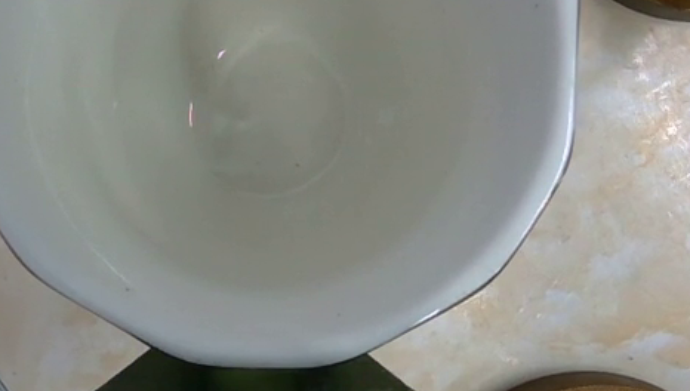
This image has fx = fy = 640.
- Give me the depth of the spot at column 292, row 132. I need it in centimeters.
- About 13.0 centimeters.
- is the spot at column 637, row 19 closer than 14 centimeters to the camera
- No.
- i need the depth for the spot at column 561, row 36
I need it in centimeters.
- About 9.4 centimeters.
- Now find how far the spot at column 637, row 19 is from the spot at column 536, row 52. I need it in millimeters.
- About 135 millimeters.
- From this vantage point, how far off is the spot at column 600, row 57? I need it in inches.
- About 8.3 inches.
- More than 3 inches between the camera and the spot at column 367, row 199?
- Yes.
